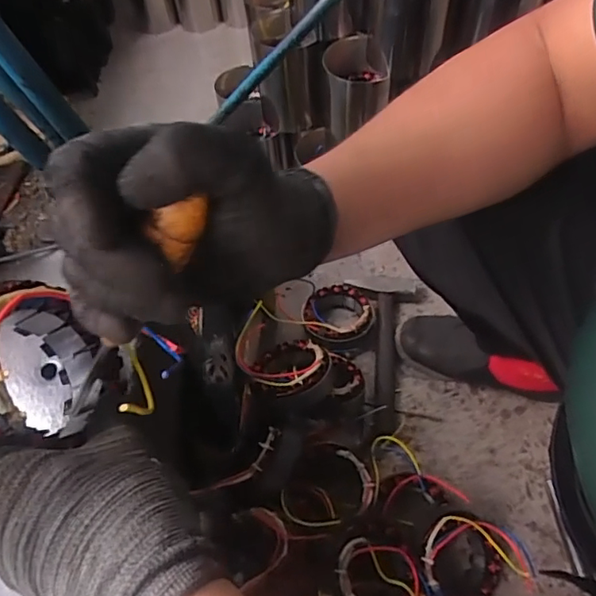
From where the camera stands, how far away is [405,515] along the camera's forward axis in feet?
2.397

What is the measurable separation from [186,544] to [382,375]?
0.640 meters

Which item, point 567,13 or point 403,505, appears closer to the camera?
point 567,13

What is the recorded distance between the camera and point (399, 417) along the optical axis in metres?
0.803

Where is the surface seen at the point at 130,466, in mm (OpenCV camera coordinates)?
(-81, 81, 254)

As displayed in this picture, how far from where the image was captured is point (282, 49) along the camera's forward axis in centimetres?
43.8

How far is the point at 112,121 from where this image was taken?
49.39 inches

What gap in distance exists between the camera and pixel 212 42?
1.441 meters

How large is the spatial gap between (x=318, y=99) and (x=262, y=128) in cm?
12.4

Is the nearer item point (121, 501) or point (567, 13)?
point (121, 501)

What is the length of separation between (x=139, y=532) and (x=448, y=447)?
629mm

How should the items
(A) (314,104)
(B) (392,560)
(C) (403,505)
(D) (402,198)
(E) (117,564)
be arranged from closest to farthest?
(E) (117,564) < (D) (402,198) < (B) (392,560) < (C) (403,505) < (A) (314,104)

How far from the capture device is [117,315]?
0.826 ft

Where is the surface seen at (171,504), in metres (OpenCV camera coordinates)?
(-0.059, 0.096, 0.243)

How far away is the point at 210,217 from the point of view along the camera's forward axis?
0.794ft

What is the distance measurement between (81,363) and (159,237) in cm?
15.5

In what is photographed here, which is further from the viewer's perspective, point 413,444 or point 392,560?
point 413,444

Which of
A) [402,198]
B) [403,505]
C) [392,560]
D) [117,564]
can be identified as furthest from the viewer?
[403,505]

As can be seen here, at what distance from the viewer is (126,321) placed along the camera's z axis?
25.4 centimetres

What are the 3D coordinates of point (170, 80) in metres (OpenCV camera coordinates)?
(-0.317, -0.540, 1.308)

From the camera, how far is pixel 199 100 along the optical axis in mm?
1329

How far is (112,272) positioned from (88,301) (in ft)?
0.091

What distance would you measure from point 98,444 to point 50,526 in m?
0.047
